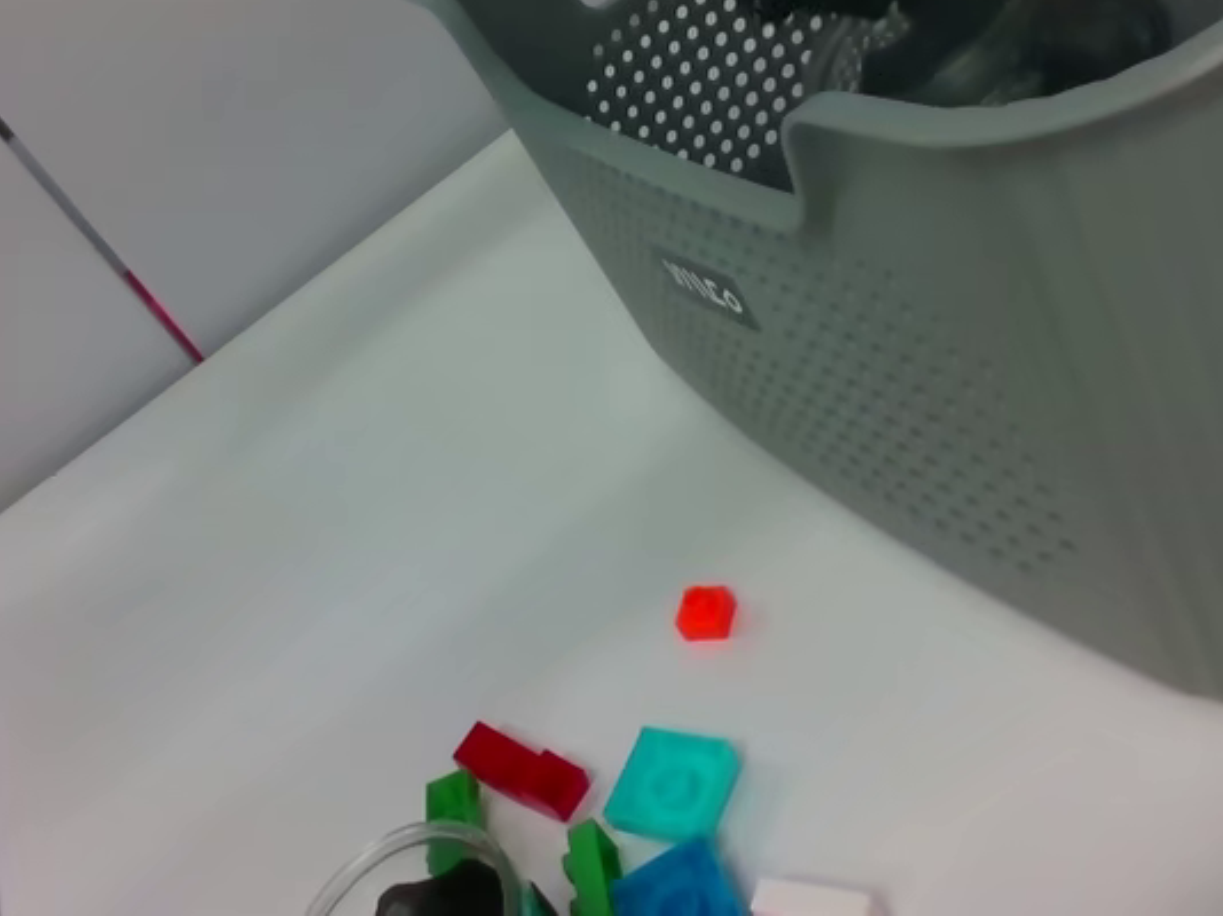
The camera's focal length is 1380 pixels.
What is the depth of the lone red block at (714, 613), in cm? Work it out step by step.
Actual size ≈ 2.0 cm
Edges: (676, 613), (736, 613)
Apparent size = 736 − 676 = 60 px
Distance from the camera = focal length × actual size ÷ apparent size = 1380 × 2.0 ÷ 60 = 46.0 cm
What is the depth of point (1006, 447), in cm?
32.8
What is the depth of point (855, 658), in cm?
42.7
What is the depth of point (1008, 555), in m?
0.376
